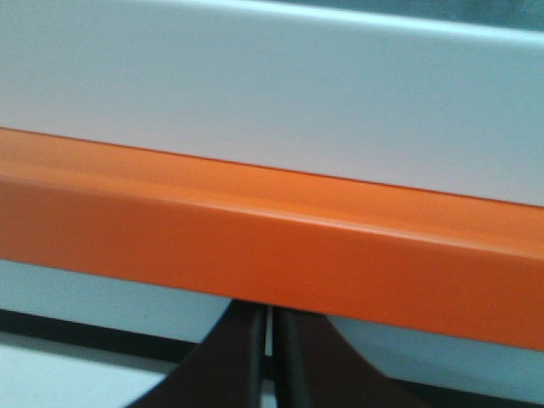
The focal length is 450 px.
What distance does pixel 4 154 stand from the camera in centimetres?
10.2

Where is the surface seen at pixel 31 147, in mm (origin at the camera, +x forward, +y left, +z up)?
(106, 57, 13)

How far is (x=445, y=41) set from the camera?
83 millimetres

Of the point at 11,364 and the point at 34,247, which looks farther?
the point at 11,364

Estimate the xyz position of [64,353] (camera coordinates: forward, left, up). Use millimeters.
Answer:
(143, 65, -47)

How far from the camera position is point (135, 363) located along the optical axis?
14.3cm

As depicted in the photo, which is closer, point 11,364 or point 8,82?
point 8,82

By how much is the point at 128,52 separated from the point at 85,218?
3.7 cm

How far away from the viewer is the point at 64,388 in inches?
5.40

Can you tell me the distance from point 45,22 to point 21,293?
0.280ft

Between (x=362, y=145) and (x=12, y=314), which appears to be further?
(x=12, y=314)

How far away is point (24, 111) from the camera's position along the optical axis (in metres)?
0.110

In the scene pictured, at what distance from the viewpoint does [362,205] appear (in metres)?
0.095

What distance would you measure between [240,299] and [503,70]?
0.226 ft

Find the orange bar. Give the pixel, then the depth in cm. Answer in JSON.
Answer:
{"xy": [253, 228], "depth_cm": 9.2}

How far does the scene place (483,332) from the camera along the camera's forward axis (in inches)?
3.68

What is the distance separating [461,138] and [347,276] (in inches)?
1.46

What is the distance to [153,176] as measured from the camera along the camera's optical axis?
0.324ft
